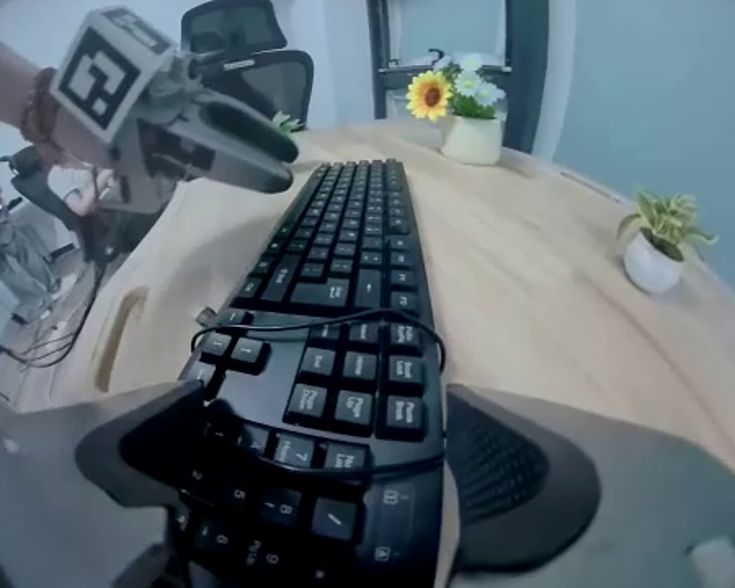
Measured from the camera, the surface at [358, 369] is 10.2 centimeters away.
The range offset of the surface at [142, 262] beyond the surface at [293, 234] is 7.2 centimeters.
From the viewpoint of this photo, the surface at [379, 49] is 96.2 centimeters away.
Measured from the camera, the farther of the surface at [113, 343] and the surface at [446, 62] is the surface at [446, 62].
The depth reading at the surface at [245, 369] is 9.6 centimeters.
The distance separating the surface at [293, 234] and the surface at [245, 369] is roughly 8.4 centimeters.
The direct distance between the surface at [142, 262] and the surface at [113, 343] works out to 12.2 centimeters.
